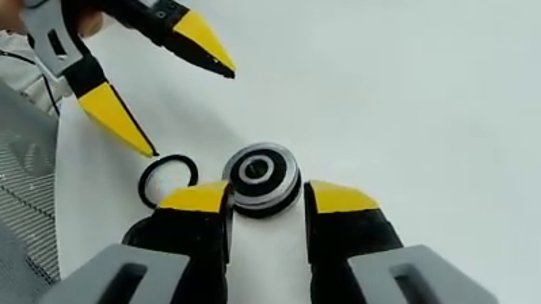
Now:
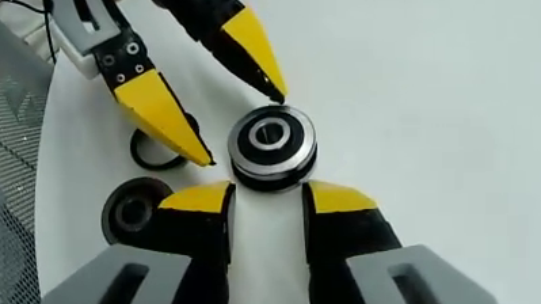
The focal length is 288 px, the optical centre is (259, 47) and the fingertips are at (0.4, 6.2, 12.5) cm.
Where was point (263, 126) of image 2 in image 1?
[250, 163]
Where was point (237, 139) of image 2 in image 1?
[230, 175]
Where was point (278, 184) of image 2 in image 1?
[268, 211]
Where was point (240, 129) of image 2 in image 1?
[231, 168]
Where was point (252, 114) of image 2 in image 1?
[240, 153]
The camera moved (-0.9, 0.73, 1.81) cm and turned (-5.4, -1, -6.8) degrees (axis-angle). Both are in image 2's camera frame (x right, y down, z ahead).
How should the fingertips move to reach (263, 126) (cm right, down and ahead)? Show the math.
In image 1: (250, 163)
Lens distortion: too large to triangulate
Depth by eye ≈ 13.4 cm
Right of the camera = (x − centre x) × depth / focal length = (263 − 259) × 13.4 / 288 = 0.2 cm
Down from the camera = (y − centre y) × depth / focal length = (126 − 47) × 13.4 / 288 = 3.7 cm
From the fingertips = (right, down, depth) − fingertips = (0.2, 3.7, 13.4) − (0.4, 6.2, 12.5) = (-0.2, -2.5, 0.9) cm
Between the fingers? no
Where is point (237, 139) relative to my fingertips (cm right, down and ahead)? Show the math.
In image 1: (230, 175)
Lens distortion: too large to triangulate
Depth by eye ≈ 13.3 cm
Right of the camera ≈ -1.1 cm
Down from the camera ≈ 4.4 cm
From the fingertips = (right, down, depth) − fingertips = (-1.1, 4.4, 13.3) − (0.4, 6.2, 12.5) = (-1.5, -1.8, 0.8) cm
Between the fingers? maybe
